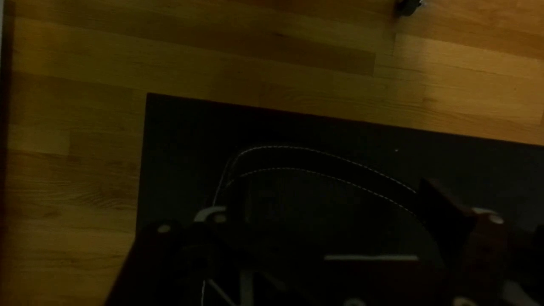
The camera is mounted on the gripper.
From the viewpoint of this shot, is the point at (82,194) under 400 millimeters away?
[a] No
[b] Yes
[a]
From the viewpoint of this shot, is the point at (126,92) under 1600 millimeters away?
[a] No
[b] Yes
[b]
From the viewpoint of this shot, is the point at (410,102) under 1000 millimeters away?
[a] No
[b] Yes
[b]
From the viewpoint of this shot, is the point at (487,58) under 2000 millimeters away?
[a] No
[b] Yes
[b]
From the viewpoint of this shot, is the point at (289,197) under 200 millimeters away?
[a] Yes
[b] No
[b]
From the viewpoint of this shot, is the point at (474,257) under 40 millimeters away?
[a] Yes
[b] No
[b]
